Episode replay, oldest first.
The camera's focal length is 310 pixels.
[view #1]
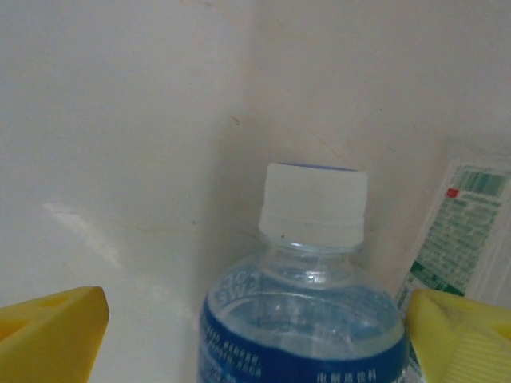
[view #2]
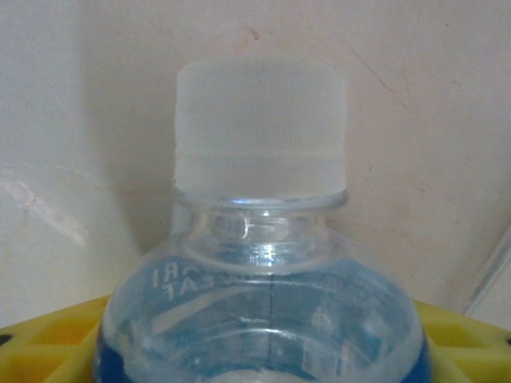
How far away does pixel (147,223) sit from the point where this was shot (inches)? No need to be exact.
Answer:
4 in
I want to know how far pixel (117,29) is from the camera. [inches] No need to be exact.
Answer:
3 in
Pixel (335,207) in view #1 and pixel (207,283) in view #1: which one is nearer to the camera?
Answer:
Pixel (335,207) in view #1
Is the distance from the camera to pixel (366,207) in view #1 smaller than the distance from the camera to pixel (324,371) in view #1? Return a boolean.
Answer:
False
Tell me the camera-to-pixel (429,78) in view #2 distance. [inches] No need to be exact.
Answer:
4 in
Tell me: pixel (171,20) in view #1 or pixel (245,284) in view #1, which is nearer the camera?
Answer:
Pixel (245,284) in view #1
